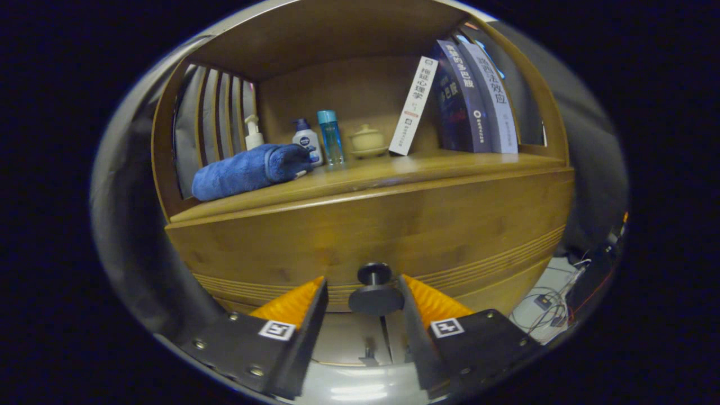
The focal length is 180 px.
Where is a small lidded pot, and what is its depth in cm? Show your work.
Pixel: (367, 140)
Edges: (351, 142), (384, 138)
Apparent span = √((384 − 351)² + (142 − 138)²) = 33 px
Physical span ≈ 6.6 cm
Depth = focal length × physical span ÷ apparent span = 180 × 6.6 ÷ 33 = 36.0 cm
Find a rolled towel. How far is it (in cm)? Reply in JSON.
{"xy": [247, 169], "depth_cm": 18.1}
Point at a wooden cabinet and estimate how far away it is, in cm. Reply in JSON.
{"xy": [365, 225], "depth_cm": 13.2}
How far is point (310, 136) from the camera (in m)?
0.367
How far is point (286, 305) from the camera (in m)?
0.091
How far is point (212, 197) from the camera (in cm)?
19.3
